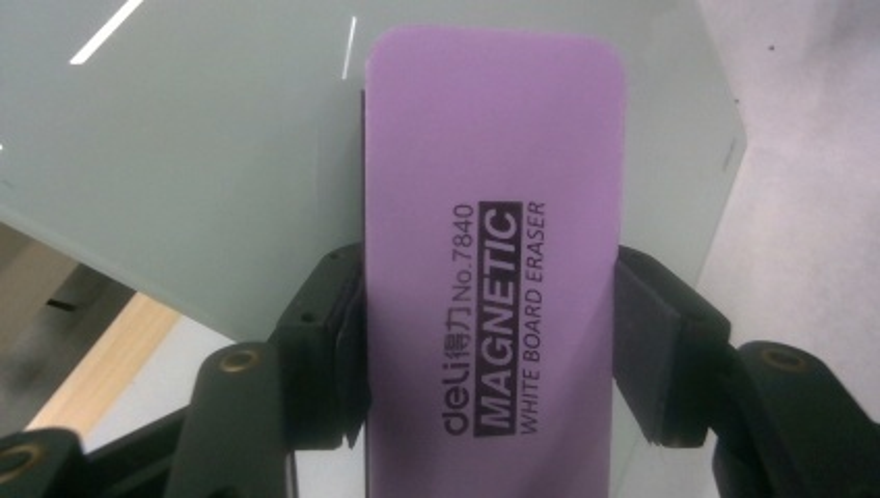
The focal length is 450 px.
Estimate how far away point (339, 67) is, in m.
0.103
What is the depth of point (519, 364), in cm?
7.7
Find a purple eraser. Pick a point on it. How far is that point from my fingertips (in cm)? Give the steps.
Where the fingertips would meet: at (480, 274), depth ~ 11.2 cm
Purple eraser: at (497, 102), depth ~ 7.6 cm
Forward = object depth - fingertip depth = 7.6 - 11.2 = -3.6 cm
Right of the fingertips ~ -0.1 cm
Down from the fingertips ~ -3.1 cm
Total distance = sqrt(forward**2 + right**2 + down**2) = sqrt((-3.6)**2 + (-0.1)**2 + (-3.1)**2) = 4.8 cm
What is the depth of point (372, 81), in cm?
7.4
